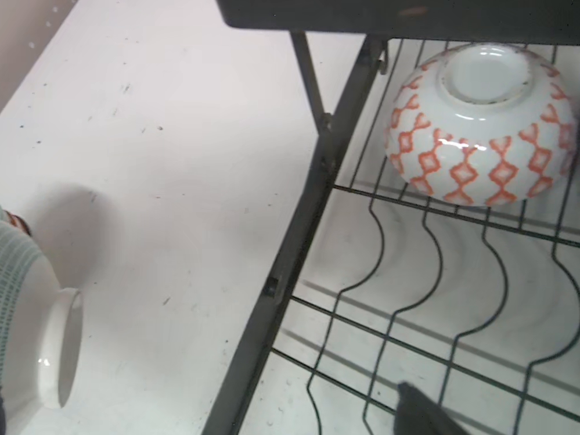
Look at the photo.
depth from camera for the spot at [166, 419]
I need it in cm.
Approximately 30.7 cm
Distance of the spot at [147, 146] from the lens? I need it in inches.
Approximately 16.7 in
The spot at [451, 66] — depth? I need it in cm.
Approximately 28.1 cm
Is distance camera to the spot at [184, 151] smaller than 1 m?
Yes
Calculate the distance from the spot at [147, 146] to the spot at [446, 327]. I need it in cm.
Approximately 32.5 cm
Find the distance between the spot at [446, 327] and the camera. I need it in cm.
Approximately 29.8 cm
